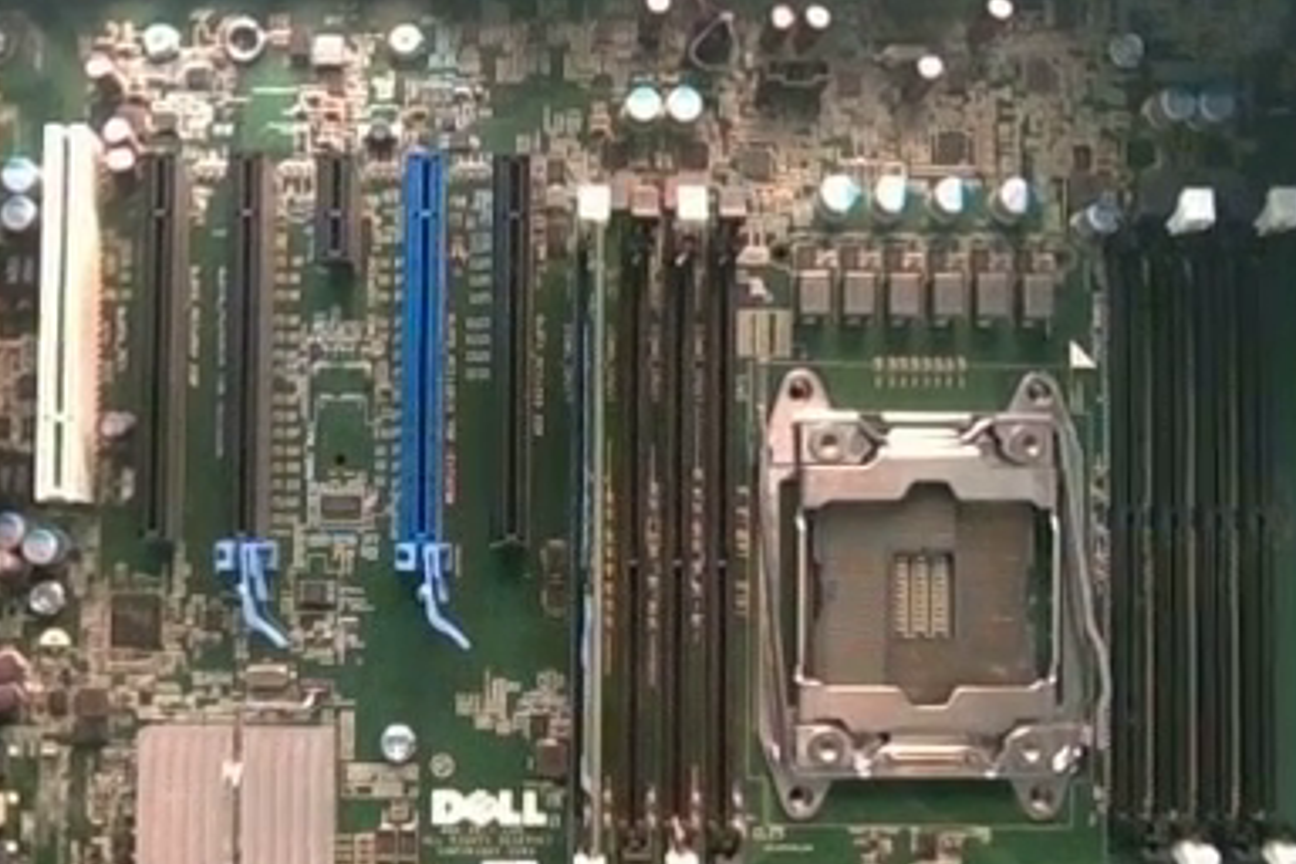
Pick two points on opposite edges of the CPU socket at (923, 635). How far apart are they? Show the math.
Actual size ≈ 8.4 cm
Opposite edges: (923, 413), (923, 777)
Size in the image = 777 − 413 = 364 px
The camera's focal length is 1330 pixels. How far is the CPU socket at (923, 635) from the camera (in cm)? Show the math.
Depth = focal length × actual size ÷ size in the image = 1330 × 8.4 ÷ 364 = 30.7 cm
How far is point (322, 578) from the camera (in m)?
0.31
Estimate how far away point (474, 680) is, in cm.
31.0
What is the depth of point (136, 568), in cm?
31.1
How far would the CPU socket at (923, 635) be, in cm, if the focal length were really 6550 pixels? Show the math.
Depth = focal length × actual size ÷ size in the image = 6550 × 8.4 ÷ 364 = 151.2 cm
